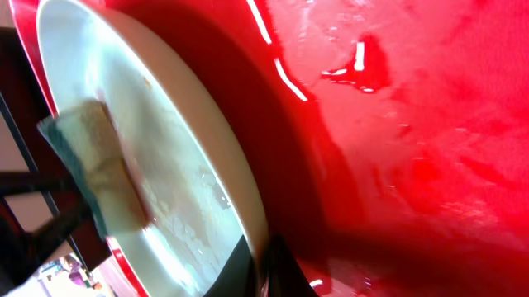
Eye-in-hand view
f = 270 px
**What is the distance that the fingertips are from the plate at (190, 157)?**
2 in, roughly.

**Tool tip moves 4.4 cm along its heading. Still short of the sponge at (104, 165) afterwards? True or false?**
true

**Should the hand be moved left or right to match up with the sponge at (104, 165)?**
I'd say left.

